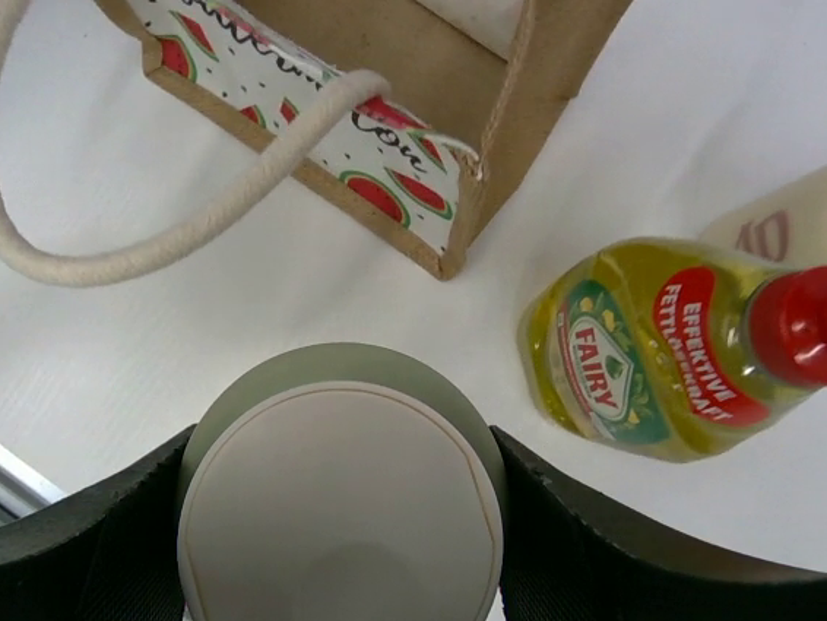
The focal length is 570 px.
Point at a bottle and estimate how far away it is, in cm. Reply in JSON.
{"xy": [669, 349], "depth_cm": 18.7}
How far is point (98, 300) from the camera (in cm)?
34.0
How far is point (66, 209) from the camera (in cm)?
34.3
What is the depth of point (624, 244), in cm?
23.0
